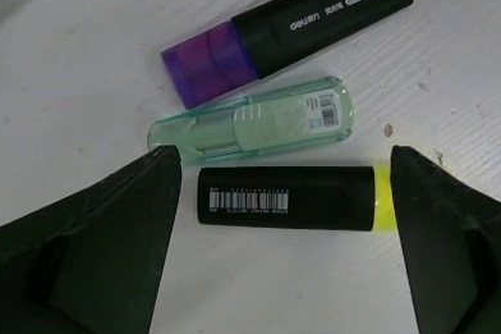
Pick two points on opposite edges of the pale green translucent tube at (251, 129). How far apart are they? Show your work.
Physical size ≈ 2.4 cm
Endpoints: (244, 98), (257, 155)
Size in the image = sqrt((257 - 244)^2 + (155 - 98)^2) = 58 px
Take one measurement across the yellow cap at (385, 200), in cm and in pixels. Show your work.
Physical size ≈ 2.7 cm
Endpoints: (385, 165), (385, 229)
Size in the image = 229 - 165 = 64 px
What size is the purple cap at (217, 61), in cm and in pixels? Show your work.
Physical size ≈ 3.1 cm
Endpoints: (174, 82), (245, 49)
Size in the image = sqrt((245 - 174)^2 + (82 - 49)^2) = 78 px
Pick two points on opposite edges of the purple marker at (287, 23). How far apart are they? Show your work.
Physical size ≈ 2.6 cm
Endpoints: (276, 0), (304, 58)
Size in the image = sqrt((304 - 276)^2 + (58 - 0)^2) = 64 px
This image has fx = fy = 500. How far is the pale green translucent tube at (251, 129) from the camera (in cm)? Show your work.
Depth = focal length * physical size / size in the image = 500 * 2.4 / 58 = 20.7 cm
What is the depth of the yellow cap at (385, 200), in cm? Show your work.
Depth = focal length * physical size / size in the image = 500 * 2.7 / 64 = 21.1 cm
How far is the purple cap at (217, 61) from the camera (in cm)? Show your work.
Depth = focal length * physical size / size in the image = 500 * 3.1 / 78 = 19.9 cm
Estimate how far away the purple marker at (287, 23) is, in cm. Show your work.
Depth = focal length * physical size / size in the image = 500 * 2.6 / 64 = 20.3 cm
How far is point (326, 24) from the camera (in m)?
0.20
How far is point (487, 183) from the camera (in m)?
0.23
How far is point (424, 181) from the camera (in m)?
0.11
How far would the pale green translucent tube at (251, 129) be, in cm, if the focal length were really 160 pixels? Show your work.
Depth = focal length * physical size / size in the image = 160 * 2.4 / 58 = 6.6 cm
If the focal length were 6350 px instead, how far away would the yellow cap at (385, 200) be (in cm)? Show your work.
Depth = focal length * physical size / size in the image = 6350 * 2.7 / 64 = 267.9 cm
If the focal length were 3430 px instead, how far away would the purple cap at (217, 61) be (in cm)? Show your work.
Depth = focal length * physical size / size in the image = 3430 * 3.1 / 78 = 136.3 cm
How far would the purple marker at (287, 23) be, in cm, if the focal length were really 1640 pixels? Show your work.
Depth = focal length * physical size / size in the image = 1640 * 2.6 / 64 = 66.6 cm
